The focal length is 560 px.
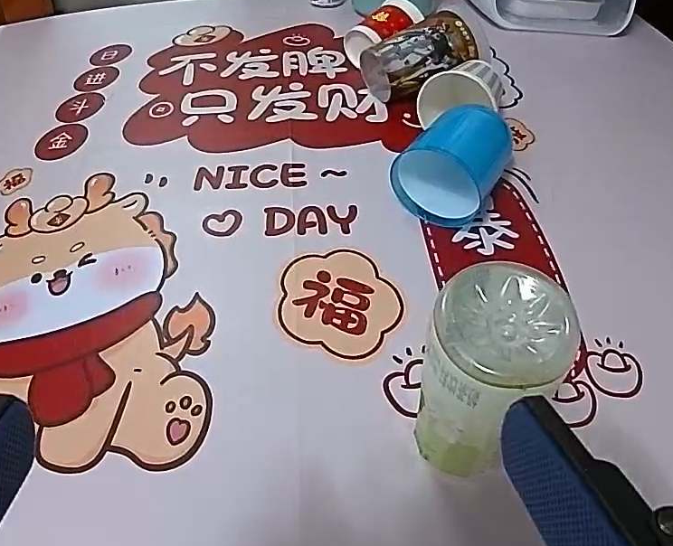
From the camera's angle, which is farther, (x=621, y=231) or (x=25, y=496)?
(x=621, y=231)

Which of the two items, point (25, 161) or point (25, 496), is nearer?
point (25, 496)

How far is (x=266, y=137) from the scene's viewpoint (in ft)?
1.627

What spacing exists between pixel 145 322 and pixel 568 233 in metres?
0.324

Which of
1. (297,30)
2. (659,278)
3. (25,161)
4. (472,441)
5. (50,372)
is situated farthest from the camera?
(297,30)

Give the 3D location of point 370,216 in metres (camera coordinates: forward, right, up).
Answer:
(0.423, 0.026, 0.043)

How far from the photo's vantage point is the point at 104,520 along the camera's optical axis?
0.254 m

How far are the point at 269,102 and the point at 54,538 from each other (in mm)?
439

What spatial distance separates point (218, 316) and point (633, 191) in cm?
38.2

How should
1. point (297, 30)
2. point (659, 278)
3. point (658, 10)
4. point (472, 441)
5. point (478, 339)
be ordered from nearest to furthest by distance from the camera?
point (478, 339) → point (472, 441) → point (659, 278) → point (297, 30) → point (658, 10)

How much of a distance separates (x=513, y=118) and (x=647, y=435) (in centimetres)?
34.5

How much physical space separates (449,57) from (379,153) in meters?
0.134

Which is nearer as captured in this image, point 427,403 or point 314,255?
point 427,403

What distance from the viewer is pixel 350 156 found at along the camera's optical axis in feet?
1.566

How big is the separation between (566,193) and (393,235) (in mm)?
169

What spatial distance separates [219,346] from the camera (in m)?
0.337

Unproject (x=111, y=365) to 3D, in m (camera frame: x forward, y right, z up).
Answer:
(0.323, -0.138, -0.059)

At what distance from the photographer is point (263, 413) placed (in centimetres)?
30.7

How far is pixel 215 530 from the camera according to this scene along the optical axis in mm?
258

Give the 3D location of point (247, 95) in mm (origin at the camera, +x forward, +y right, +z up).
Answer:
(548, -90, 183)

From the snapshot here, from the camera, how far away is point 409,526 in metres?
0.264

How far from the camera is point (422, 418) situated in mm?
269

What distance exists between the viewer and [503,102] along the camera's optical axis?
55.5 cm
